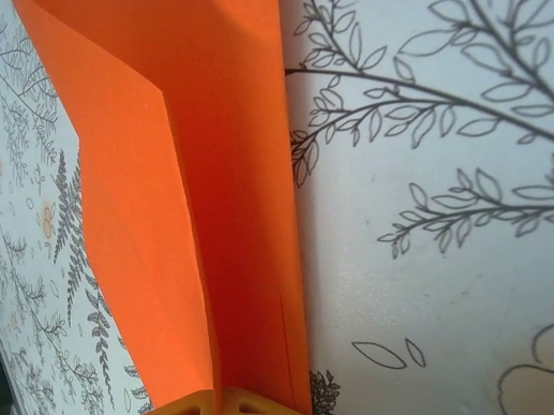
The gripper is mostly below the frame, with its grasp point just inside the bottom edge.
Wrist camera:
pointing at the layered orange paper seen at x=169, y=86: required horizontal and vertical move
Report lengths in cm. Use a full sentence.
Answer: In the wrist camera view, aligning the jaws with the layered orange paper takes a move of 1.1 centimetres to the left and 6.5 centimetres up.
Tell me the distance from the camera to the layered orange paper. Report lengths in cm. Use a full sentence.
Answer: The layered orange paper lies at roughly 9.1 centimetres from the camera.
